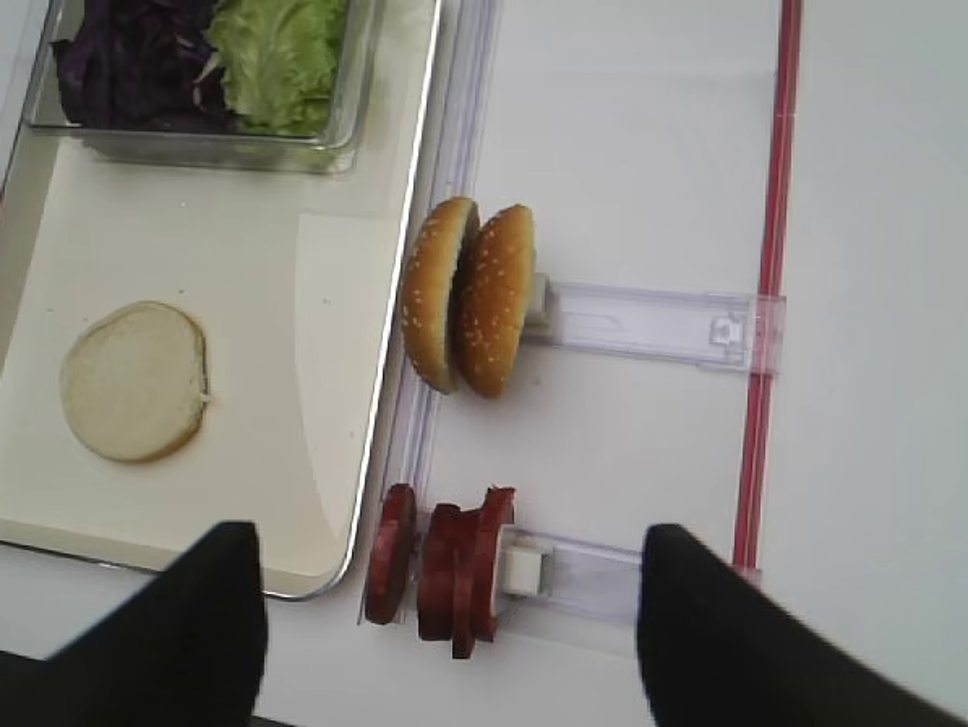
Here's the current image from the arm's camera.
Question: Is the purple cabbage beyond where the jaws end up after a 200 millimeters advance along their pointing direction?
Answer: yes

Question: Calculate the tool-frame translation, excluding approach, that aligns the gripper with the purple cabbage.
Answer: 183 millimeters left and 62 millimeters up

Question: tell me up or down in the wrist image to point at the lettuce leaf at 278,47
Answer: up

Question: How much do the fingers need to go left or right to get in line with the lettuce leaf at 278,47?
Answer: 94 millimeters left

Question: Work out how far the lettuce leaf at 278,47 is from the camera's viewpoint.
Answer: 439 millimeters

